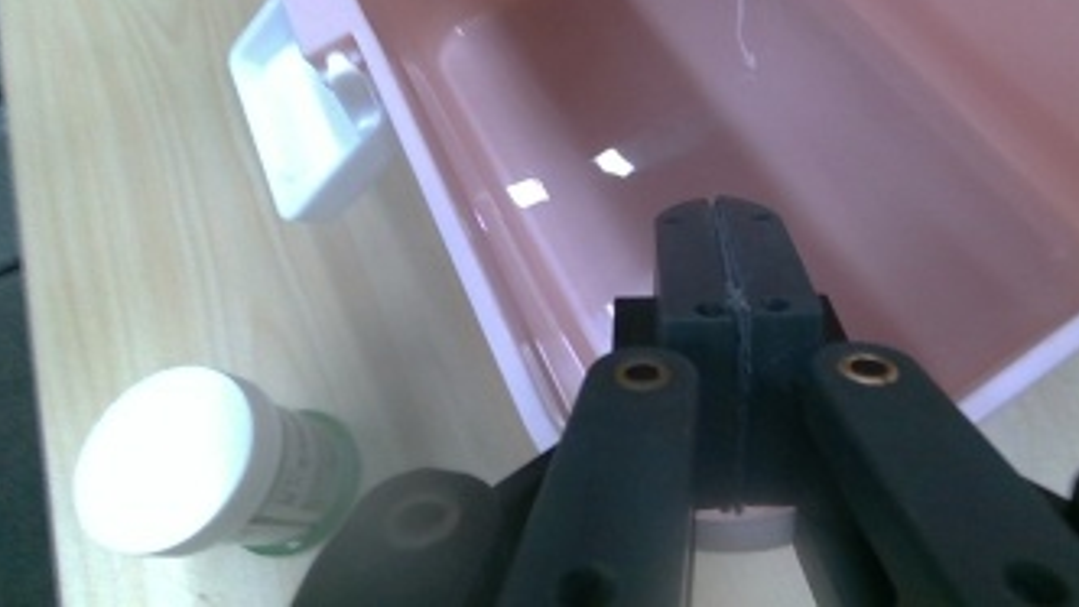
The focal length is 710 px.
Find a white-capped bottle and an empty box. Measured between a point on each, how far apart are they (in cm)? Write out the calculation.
White-capped bottle: pixel (206, 462), depth ≈ 15.4 cm
Empty box: pixel (869, 73), depth ≈ 24.5 cm
Difference across the image ≈ 20.2 cm
Depth difference = 24.5 − 15.4 = 9.1 cm
Straight-line distance = √(difference across the image² + depth difference²) = √(20.2² + 9.1²) = 22.2 cm
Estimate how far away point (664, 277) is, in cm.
8.9
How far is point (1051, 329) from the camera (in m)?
0.200
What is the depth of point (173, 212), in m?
0.251
